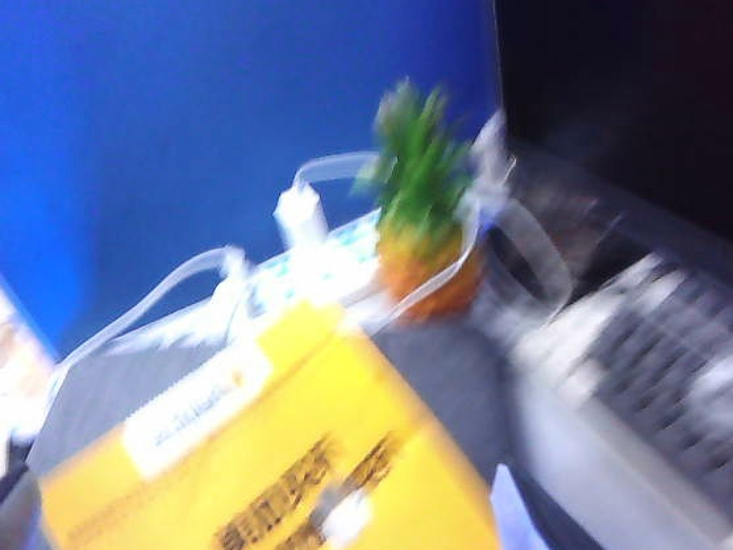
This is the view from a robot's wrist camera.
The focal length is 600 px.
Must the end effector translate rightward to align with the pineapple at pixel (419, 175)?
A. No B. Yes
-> B.
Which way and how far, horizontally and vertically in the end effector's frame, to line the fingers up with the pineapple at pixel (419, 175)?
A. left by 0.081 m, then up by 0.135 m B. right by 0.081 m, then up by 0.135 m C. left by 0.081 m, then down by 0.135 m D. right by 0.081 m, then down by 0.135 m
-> D.
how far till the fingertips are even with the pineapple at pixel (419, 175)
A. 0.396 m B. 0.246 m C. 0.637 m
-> A.
